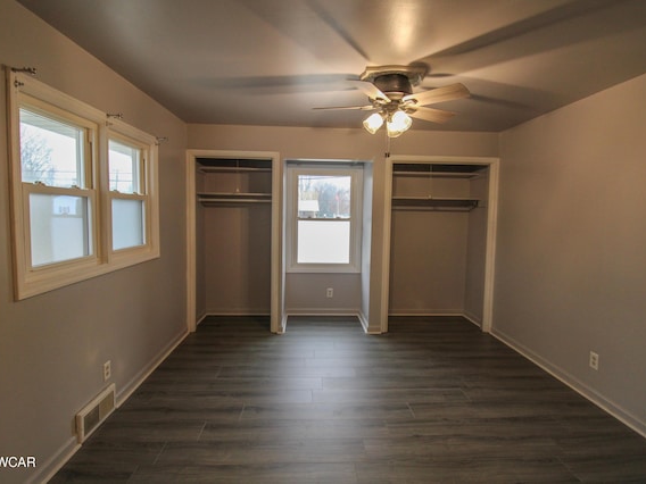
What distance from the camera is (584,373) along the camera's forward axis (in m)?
2.69

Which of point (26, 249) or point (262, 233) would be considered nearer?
point (26, 249)

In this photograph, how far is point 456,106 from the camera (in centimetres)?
301

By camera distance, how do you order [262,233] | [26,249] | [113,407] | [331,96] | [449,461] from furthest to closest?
1. [262,233]
2. [331,96]
3. [113,407]
4. [449,461]
5. [26,249]

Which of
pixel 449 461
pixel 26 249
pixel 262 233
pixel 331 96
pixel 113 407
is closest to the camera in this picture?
pixel 26 249

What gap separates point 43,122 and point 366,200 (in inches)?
126

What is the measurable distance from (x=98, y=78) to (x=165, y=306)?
2.03 metres

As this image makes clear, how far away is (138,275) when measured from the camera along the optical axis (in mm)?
2637

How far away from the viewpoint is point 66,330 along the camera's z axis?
1.84 m

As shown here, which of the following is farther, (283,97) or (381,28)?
(283,97)

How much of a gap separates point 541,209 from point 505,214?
604mm

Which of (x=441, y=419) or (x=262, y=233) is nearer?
(x=441, y=419)

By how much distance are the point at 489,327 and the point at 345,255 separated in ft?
6.62

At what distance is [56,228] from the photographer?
184cm

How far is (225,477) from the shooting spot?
1756 mm

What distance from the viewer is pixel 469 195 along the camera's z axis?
181 inches

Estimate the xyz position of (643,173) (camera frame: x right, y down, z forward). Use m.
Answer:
(2.14, -0.46, 2.25)

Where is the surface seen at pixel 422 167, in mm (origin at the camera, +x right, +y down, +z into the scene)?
(1342, -1007, 4473)

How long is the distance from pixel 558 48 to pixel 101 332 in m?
3.34

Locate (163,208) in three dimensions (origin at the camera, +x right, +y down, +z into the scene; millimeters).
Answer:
(-1535, -322, 3111)

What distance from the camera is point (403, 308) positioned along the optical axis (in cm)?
469

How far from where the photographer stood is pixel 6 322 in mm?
1451

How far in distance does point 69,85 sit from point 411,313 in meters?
4.37
